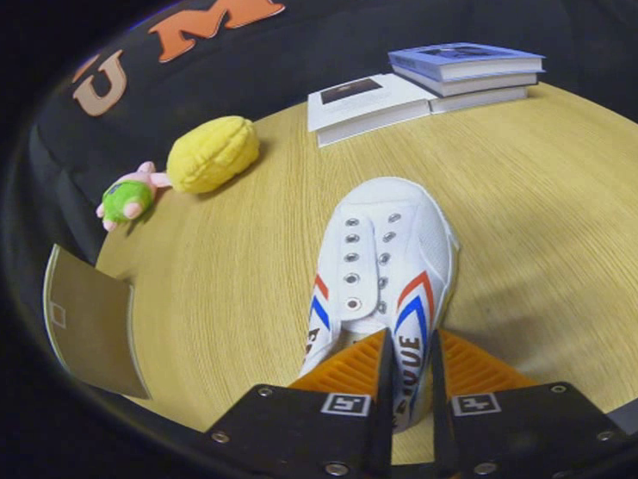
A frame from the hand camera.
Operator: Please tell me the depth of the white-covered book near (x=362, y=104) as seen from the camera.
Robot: ~0.368 m
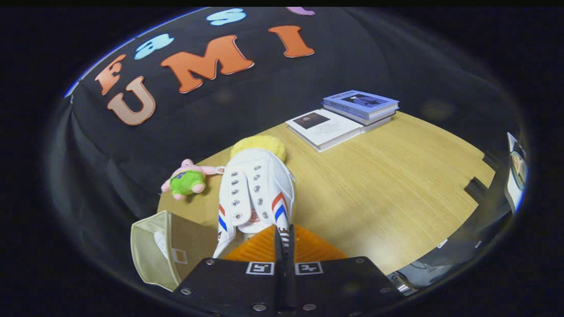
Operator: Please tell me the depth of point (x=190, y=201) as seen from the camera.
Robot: ~0.508 m
